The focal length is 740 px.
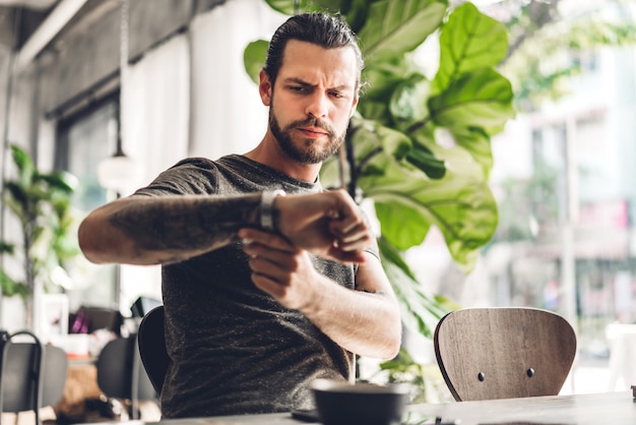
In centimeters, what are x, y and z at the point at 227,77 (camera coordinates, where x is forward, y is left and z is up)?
(558, 69, 102)

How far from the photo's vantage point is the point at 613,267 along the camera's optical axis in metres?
4.11

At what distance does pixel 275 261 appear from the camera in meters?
1.11

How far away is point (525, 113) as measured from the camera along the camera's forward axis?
15.1 ft

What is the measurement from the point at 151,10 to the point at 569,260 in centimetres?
447

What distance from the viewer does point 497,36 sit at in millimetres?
2705

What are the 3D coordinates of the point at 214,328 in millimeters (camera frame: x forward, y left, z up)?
(1385, 194, -218)

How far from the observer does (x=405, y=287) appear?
249 cm

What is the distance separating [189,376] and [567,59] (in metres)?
3.73

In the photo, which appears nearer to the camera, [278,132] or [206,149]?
[278,132]

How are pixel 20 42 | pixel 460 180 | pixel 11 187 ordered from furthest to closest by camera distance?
1. pixel 20 42
2. pixel 11 187
3. pixel 460 180

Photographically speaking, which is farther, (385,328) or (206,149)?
(206,149)

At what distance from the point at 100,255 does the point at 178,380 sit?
32 cm

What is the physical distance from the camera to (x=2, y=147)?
9.22 metres

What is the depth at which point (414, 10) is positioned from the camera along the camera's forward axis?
2631 mm

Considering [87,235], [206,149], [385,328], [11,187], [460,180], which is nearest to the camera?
[87,235]

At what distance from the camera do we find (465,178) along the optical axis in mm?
2676

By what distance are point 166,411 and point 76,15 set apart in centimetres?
797

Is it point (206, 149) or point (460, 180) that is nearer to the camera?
point (460, 180)

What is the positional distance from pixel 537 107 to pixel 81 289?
6.38 metres

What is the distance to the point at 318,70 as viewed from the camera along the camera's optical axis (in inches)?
60.7

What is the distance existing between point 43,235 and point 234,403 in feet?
20.6

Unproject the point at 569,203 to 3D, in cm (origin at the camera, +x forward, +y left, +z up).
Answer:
(432, -147, 5)
